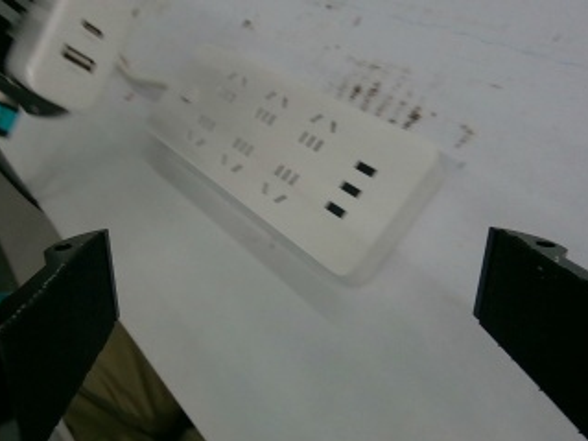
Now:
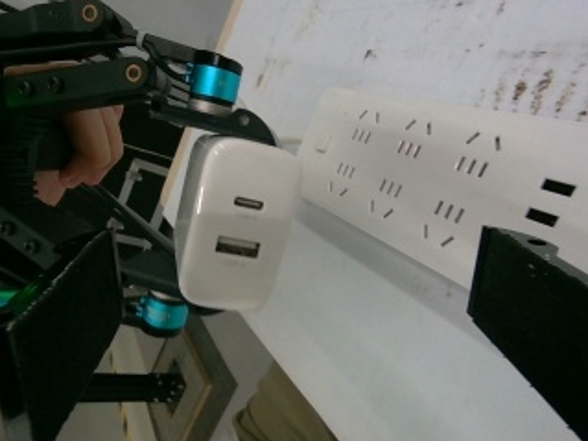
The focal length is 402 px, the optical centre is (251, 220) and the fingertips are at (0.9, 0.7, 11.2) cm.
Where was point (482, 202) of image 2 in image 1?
[312, 171]
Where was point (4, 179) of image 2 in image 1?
out of view
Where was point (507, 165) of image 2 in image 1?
[337, 145]
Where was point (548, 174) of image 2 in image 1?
[362, 158]
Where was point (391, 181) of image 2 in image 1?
[245, 141]
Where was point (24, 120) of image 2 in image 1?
out of view
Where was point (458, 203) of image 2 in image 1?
[295, 169]
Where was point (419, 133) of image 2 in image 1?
[276, 105]
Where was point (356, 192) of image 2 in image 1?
[212, 145]
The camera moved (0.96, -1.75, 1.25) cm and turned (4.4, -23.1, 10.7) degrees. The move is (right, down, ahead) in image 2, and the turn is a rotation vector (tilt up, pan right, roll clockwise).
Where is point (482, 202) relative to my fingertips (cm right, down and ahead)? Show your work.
Same point in image 1: (312, 171)
Lens distortion: small
With the camera's turn undone = (312, 171) rotated by (-4.4, 23.1, -10.7) degrees = (488, 168)
Disparity in y = 168 - 202 = -34 px
Pixels from centre = 168 - 220 = -52 px
Depth = (focal length * move down - pixels from centre * move ahead) / disparity = (402 * (-1.75) - (-52) * 1.25) / (-34) = (-703.5 - (-65)) / (-34) = -638.5 / (-34) = 18.8 cm
Right of the camera = (x - centre x) * depth / focal length = (482 - 251) * 18.8 / 402 = 10.8 cm
Down from the camera = (y - centre y) * depth / focal length = (202 - 220) * 18.8 / 402 = -0.8 cm
From the fingertips = (right, down, depth) - fingertips = (10.8, -0.8, 18.8) - (0.9, 0.7, 11.2) = (9.9, -1.5, 7.6) cm
If I closed now, would that point be between the fingertips? no
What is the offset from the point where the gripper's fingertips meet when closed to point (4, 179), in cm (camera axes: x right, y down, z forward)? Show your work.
Same point in image 1: out of view, so can't triangulate
Depth: about 13.7 cm
Right of the camera = (x - centre x) * depth / focal length = (4 - 251) * 13.7 / 402 = -8.4 cm
Down from the camera = (y - centre y) * depth / focal length = (179 - 220) * 13.7 / 402 = -1.4 cm
From the fingertips = (right, down, depth) - fingertips = (-8.4, -1.4, 13.7) - (0.9, 0.7, 11.2) = (-9.3, -2.1, 2.5) cm
If I closed now, would that point be between the fingertips? no
